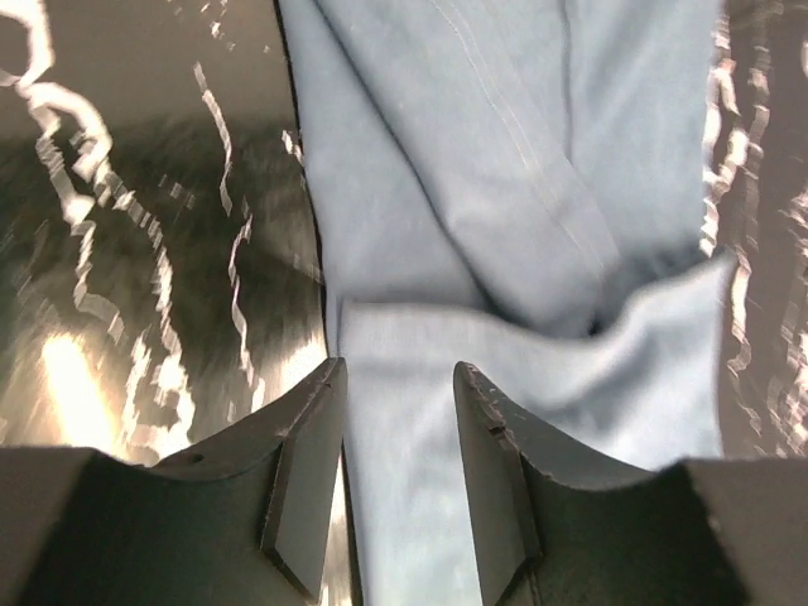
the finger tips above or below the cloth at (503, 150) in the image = below
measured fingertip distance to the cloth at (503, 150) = 0.138 metres
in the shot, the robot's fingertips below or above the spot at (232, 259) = below
